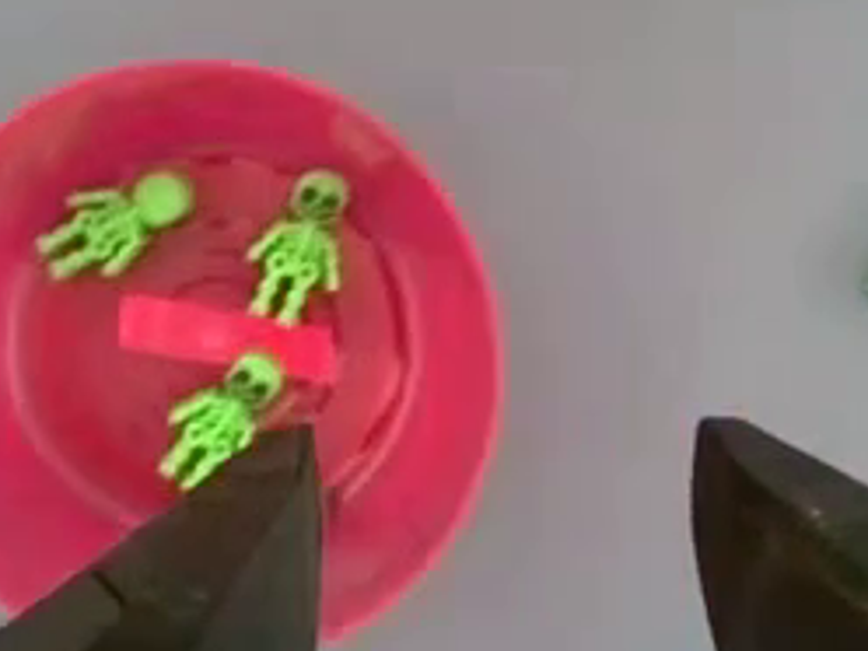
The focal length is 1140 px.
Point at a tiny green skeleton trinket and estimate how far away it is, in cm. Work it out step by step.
Location: (215, 414)
Edges: (163, 464), (281, 370)
Apparent span = √((281 - 163)² + (464 - 370)²) = 151 px
Real span ≈ 3.4 cm
Distance from the camera = focal length × real span / apparent span = 1140 × 3.4 / 151 = 25.7 cm
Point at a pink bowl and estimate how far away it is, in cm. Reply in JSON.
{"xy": [36, 369], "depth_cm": 25.5}
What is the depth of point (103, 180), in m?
0.24
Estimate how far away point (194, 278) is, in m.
0.26
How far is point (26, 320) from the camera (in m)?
0.25
